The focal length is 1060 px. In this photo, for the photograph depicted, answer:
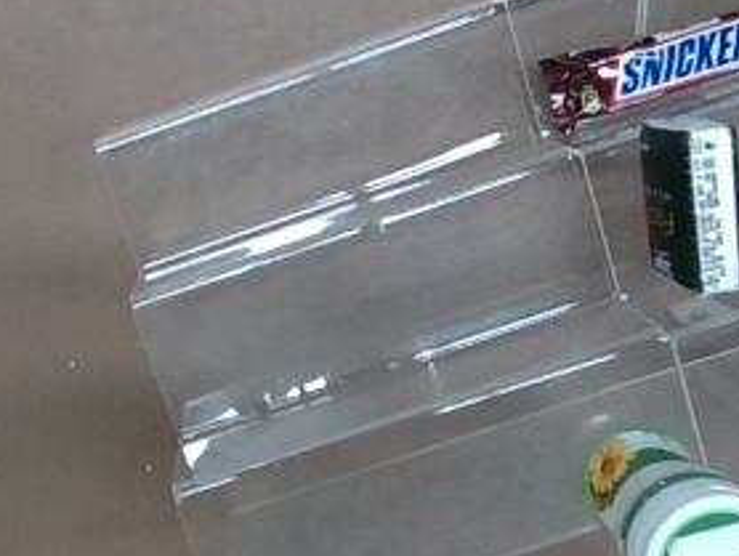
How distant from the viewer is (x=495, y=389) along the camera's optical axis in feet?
1.82

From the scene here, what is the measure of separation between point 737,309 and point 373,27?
22.9cm

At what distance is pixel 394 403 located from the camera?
0.58 meters

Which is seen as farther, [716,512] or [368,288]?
[368,288]

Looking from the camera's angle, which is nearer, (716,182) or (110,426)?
(716,182)

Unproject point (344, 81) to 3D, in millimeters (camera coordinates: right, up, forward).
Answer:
(-14, 107, 574)

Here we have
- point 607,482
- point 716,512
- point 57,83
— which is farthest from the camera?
point 57,83

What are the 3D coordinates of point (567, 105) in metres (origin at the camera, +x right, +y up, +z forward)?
(0.096, 0.086, 0.534)

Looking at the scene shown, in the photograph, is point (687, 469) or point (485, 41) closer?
point (687, 469)

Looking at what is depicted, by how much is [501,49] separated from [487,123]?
41 mm

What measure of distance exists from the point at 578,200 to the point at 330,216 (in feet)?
0.45

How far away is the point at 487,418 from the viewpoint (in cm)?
55.6

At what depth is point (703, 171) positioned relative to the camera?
47.4 centimetres

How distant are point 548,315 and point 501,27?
0.16 meters

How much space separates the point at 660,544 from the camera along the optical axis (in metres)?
0.37

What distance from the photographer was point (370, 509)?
0.54 m

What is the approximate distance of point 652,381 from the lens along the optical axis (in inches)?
19.37

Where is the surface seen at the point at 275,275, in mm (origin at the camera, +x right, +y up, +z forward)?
(-53, 2, 589)

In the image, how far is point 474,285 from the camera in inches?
24.02

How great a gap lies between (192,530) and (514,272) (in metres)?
0.23

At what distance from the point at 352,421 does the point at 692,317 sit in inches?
7.03

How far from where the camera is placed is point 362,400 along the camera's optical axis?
0.60 meters

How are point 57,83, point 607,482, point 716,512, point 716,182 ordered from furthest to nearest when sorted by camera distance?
point 57,83
point 716,182
point 607,482
point 716,512
